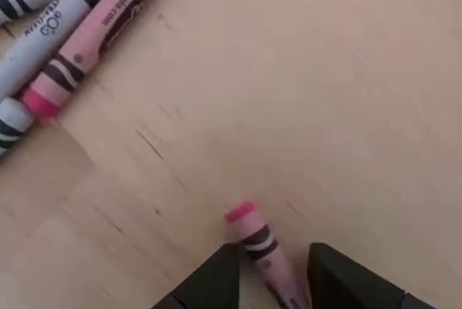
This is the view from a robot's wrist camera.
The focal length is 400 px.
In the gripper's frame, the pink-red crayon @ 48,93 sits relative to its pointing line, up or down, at 4.3 centimeters up.
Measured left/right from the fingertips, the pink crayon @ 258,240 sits 0.6 centimeters left.
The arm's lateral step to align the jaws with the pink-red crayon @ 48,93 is 5.9 centimeters left.
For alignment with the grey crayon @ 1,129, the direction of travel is left.
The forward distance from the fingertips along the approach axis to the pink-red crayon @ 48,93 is 0.6 centimeters.
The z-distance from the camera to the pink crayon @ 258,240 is 10.3 centimeters.
